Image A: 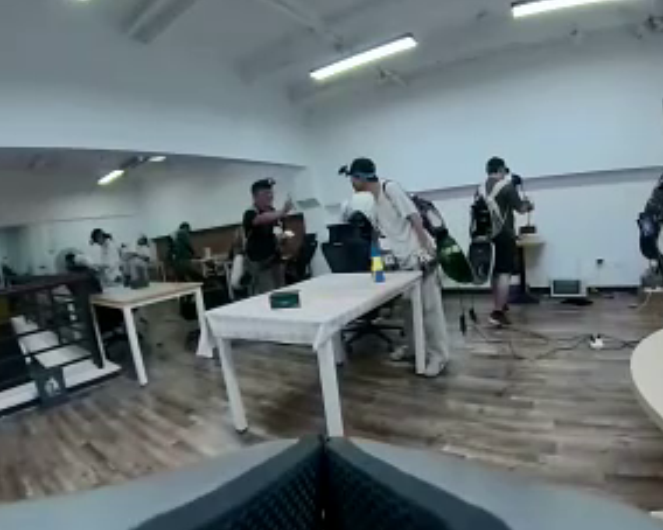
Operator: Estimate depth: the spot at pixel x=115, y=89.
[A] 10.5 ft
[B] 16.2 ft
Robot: A
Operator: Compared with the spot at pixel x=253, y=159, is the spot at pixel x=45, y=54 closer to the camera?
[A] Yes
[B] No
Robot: A
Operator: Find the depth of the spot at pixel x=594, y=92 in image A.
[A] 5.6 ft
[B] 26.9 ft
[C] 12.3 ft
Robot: C
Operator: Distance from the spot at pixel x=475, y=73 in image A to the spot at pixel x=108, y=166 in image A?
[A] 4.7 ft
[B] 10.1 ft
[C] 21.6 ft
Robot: C
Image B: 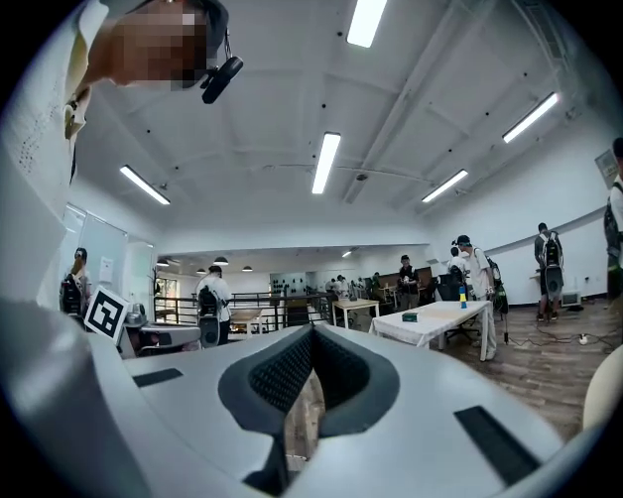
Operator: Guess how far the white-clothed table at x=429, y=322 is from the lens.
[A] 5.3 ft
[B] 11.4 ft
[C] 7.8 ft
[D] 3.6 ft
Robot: D
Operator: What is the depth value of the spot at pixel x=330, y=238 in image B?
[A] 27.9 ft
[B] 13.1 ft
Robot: B
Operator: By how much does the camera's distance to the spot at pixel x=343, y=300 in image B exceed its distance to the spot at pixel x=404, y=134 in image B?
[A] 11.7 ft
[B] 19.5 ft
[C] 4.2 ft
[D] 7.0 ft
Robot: D
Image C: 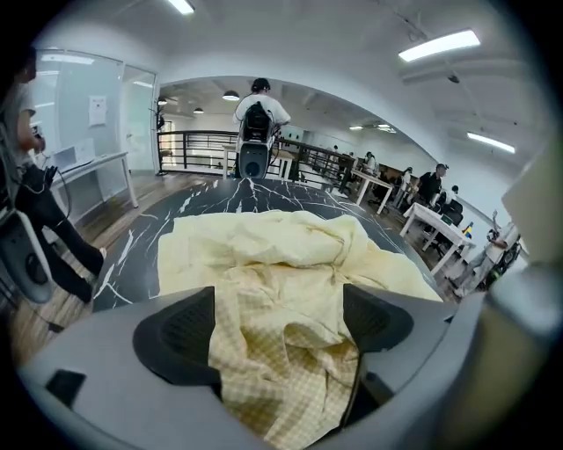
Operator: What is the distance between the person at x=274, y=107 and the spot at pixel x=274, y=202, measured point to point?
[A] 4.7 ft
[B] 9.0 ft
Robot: A
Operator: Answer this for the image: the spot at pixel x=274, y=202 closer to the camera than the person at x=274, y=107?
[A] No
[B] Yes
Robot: B
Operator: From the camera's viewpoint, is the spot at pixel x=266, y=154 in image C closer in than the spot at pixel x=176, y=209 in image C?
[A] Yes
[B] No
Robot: B
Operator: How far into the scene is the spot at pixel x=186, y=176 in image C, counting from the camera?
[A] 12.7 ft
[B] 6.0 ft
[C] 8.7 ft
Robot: C
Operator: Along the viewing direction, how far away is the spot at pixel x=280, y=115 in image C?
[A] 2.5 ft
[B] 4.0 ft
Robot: B
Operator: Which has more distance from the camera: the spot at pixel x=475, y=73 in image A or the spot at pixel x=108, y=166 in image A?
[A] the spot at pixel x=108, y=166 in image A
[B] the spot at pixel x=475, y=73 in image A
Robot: A
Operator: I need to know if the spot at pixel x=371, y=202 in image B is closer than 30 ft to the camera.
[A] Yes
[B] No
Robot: A
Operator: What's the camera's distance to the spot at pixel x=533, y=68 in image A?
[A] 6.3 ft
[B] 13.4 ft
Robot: B
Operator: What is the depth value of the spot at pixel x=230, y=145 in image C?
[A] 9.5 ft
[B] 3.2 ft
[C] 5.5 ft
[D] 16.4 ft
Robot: C
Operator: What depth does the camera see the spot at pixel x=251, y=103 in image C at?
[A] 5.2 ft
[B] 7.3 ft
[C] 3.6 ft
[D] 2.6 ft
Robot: C
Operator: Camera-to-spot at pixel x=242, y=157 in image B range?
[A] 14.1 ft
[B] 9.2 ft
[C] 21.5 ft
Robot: B
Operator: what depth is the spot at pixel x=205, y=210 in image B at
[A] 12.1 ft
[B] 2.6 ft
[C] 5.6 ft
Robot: A
